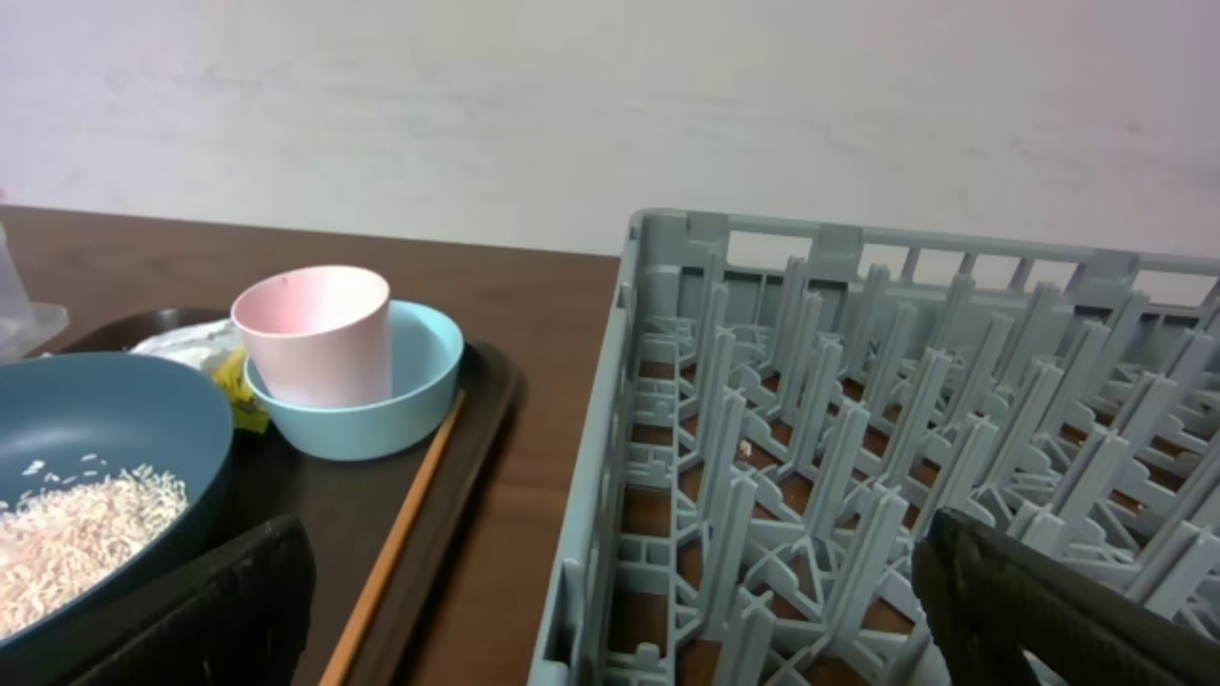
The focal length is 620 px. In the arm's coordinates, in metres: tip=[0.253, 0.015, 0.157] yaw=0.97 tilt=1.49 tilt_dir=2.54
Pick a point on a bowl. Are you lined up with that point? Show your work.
Bowl: pixel (366, 431)
Where the gripper would land if it went straight down: below the picture
Gap right in the picture ≈ -0.124 m
Gap up in the picture ≈ 0.196 m
Picture right, in the arm's axes = (cos(yaw), sin(yaw)) = (cos(0.97), sin(0.97)) = (0.565, 0.825)
Picture up, in the arm's axes = (-sin(yaw), cos(yaw)) = (-0.825, 0.565)
Move = gap right × picture right + gap up × picture up = -0.124 × (0.565, 0.825) + 0.196 × (-0.825, 0.565) = (-0.232, 0.008) m
Target = tip + move = (0.253, 0.015) + (-0.232, 0.008) = (0.021, 0.023) m
Distance to move = √((-0.232)² + 0.008²) = 0.232 m
Lined up (within 0.02 m)? 0.232 ≥ 0.02, so no
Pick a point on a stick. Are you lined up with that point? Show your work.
Stick: pixel (387, 559)
Where the gripper would land if it went straight down: below the picture
Gap right in the picture ≈ -0.097 m
Gap up in the picture ≈ 0.134 m
Picture right, in the arm's axes = (cos(yaw), sin(yaw)) = (cos(0.97), sin(0.97)) = (0.565, 0.825)
Picture up, in the arm's axes = (-sin(yaw), cos(yaw)) = (-0.825, 0.565)
Move = gap right × picture right + gap up × picture up = -0.097 × (0.565, 0.825) + 0.134 × (-0.825, 0.565) = (-0.165, -0.004) m
Target = tip + move = (0.253, 0.015) + (-0.165, -0.004) = (0.088, 0.011) m
Distance to move = √((-0.165)² + (-0.004)²) = 0.165 m
Lined up (within 0.02 m)? 0.165 ≥ 0.02, so no
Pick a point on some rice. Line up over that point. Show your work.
Rice: pixel (73, 532)
Where the gripper would land if it went straight down: below the picture
Gap right in the picture ≈ -0.243 m
Gap up in the picture ≈ 0.138 m
Picture right, in the arm's axes = (cos(yaw), sin(yaw)) = (cos(0.97), sin(0.97)) = (0.565, 0.825)
Picture up, in the arm's axes = (-sin(yaw), cos(yaw)) = (-0.825, 0.565)
Move = gap right × picture right + gap up × picture up = -0.243 × (0.565, 0.825) + 0.138 × (-0.825, 0.565) = (-0.251, -0.123) m
Target = tip + move = (0.253, 0.015) + (-0.251, -0.123) = (0.002, -0.108) m
Distance to move = √((-0.251)² + (-0.123)²) = 0.280 m
Lined up before the move (within 0.02 m)? 0.280 ≥ 0.02, so no
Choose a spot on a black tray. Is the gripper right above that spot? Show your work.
Black tray: pixel (345, 496)
Where the gripper would land if it went straight down: below the picture
Gap right in the picture ≈ -0.131 m
Gap up in the picture ≈ 0.176 m
Picture right, in the arm's axes = (cos(yaw), sin(yaw)) = (cos(0.97), sin(0.97)) = (0.565, 0.825)
Picture up, in the arm's axes = (-sin(yaw), cos(yaw)) = (-0.825, 0.565)
Move = gap right × picture right + gap up × picture up = -0.131 × (0.565, 0.825) + 0.176 × (-0.825, 0.565) = (-0.219, -0.009) m
Target = tip + move = (0.253, 0.015) + (-0.219, -0.009) = (0.034, 0.006) m
Distance to move = √((-0.219)² + (-0.009)²) = 0.219 m
Lined up (within 0.02 m)? 0.219 ≥ 0.02, so no
